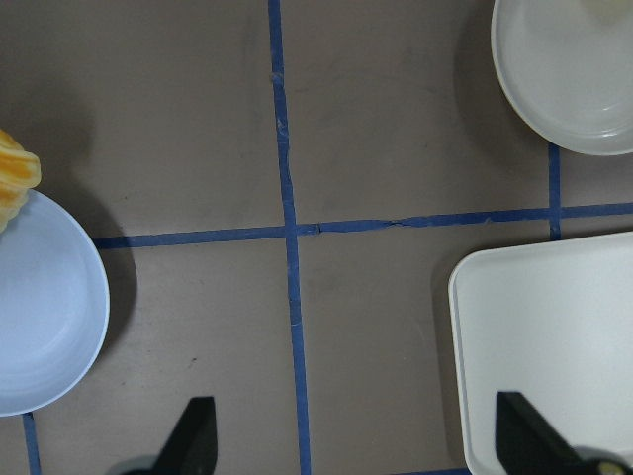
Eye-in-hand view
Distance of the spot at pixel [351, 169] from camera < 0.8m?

Yes

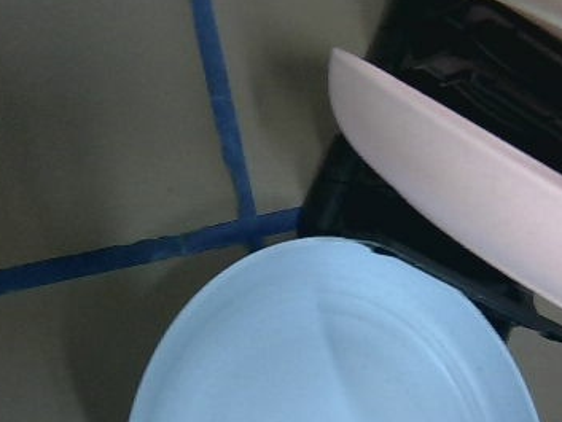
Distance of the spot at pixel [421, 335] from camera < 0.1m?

No

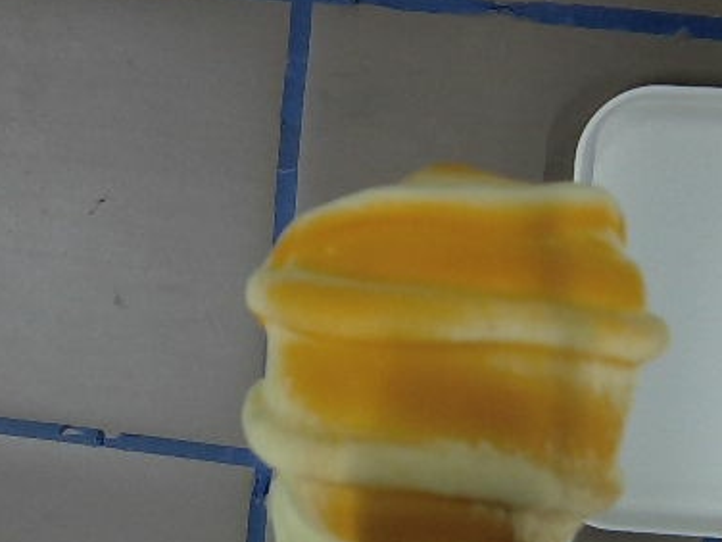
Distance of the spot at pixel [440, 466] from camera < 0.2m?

Yes

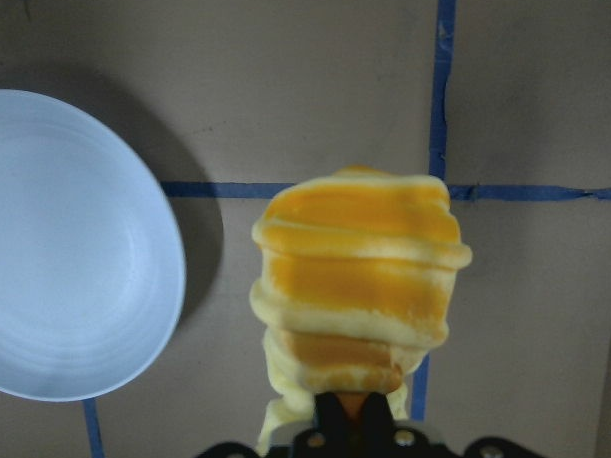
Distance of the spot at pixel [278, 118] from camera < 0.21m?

No

